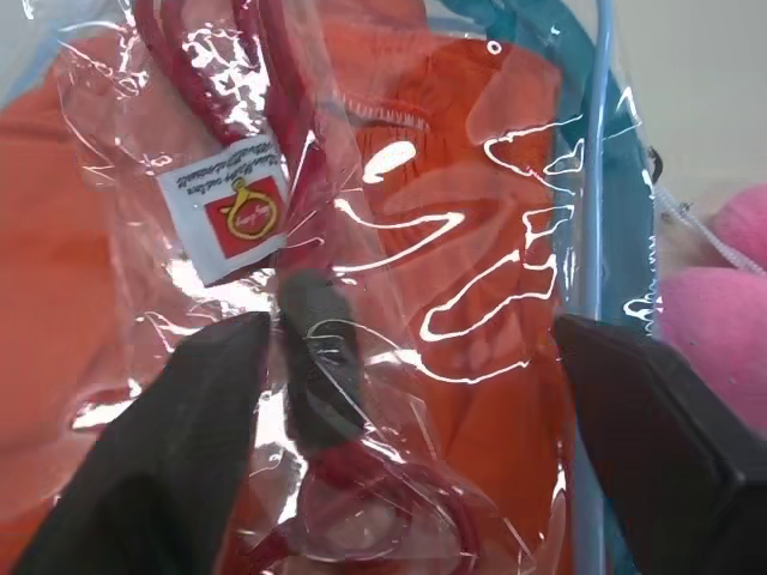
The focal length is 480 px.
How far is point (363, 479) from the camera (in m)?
0.09
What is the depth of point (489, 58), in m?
0.14
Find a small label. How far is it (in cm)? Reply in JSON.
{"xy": [228, 198], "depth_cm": 12.3}
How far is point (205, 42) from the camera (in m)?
0.14
